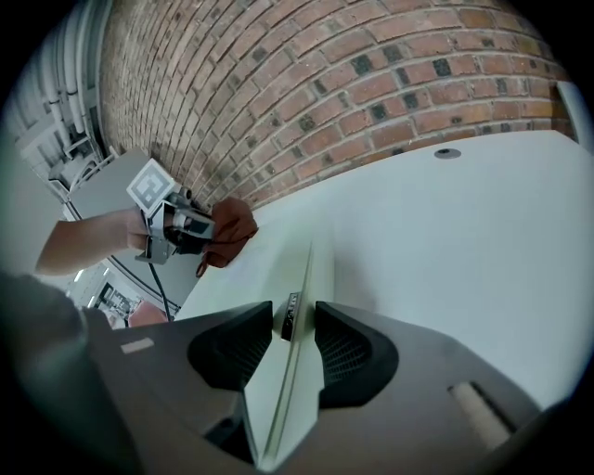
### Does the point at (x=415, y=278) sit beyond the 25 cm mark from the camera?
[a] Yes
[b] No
b

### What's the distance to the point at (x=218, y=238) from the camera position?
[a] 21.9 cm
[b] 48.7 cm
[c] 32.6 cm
a

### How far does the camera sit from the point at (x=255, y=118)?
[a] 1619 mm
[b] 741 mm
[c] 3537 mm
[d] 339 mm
d

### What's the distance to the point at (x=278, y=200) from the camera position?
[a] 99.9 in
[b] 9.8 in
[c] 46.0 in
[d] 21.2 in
d

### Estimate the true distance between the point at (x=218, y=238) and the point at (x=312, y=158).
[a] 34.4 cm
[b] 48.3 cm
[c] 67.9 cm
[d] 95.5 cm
a

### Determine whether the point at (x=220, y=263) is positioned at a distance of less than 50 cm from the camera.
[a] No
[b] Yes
b

